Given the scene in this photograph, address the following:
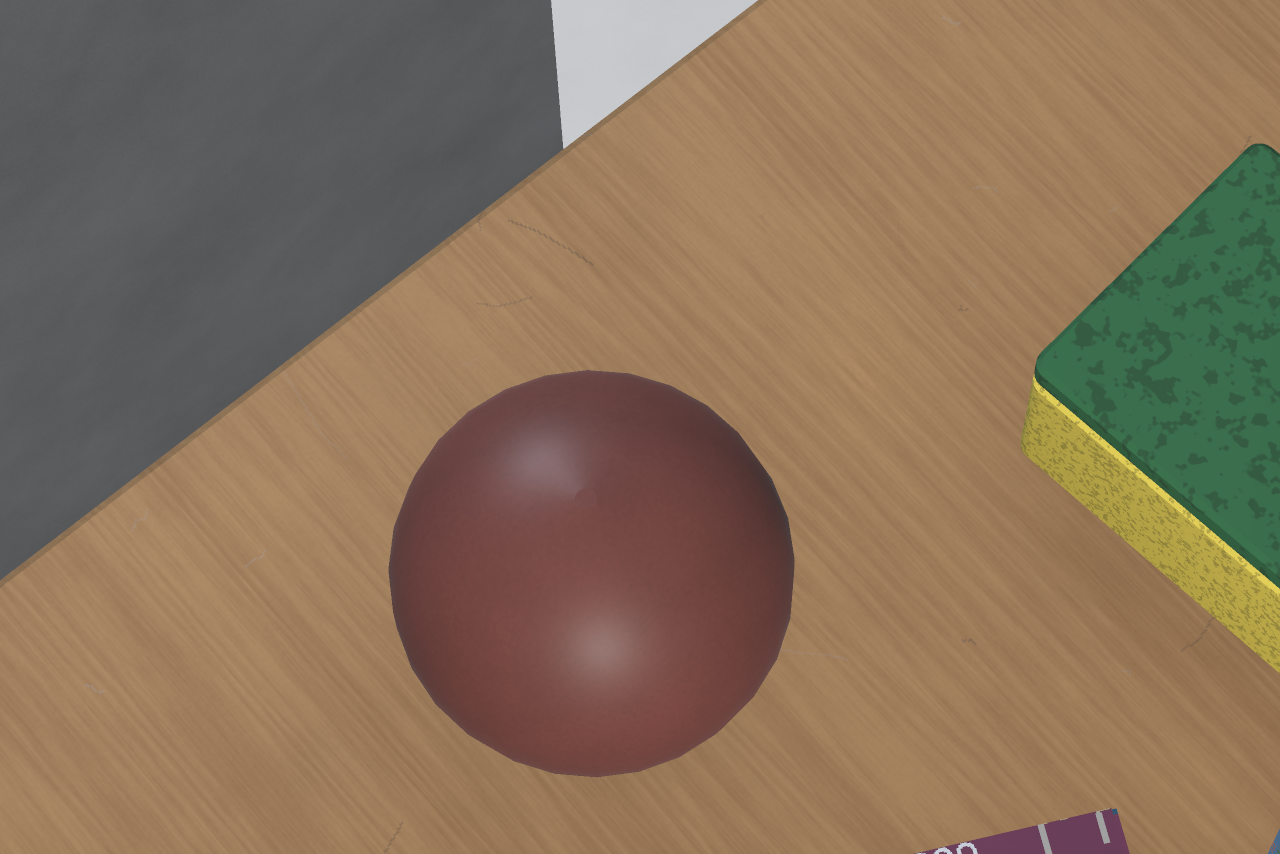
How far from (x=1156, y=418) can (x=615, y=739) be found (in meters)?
0.106

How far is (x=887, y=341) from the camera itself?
0.676 metres

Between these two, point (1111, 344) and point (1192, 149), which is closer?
point (1111, 344)

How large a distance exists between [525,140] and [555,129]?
0.015 metres

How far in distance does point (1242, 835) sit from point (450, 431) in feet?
0.494

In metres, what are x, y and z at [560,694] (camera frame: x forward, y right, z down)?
(0.596, -0.013, 0.042)

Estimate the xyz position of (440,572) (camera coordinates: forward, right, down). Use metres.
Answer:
(0.601, -0.032, 0.023)

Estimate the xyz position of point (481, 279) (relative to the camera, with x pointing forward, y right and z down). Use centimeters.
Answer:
(68.2, -2.9, -2.7)

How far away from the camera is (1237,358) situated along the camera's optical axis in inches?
24.86

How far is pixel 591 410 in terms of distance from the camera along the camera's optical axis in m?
0.604

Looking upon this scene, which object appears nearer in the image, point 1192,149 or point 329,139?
point 1192,149

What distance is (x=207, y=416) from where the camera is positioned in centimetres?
127.0

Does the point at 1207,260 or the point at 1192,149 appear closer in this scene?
the point at 1207,260

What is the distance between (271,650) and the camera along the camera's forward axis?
0.655m

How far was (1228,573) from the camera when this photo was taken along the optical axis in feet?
2.077

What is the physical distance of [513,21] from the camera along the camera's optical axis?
1.204 meters

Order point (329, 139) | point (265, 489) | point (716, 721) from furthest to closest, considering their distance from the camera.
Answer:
1. point (329, 139)
2. point (265, 489)
3. point (716, 721)

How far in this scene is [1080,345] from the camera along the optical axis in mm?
633

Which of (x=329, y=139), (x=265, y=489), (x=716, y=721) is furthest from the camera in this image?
(x=329, y=139)

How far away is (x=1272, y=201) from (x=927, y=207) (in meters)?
0.070

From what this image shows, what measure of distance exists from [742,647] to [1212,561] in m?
0.086

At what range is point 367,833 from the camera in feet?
2.108

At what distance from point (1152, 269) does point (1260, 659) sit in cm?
7.1
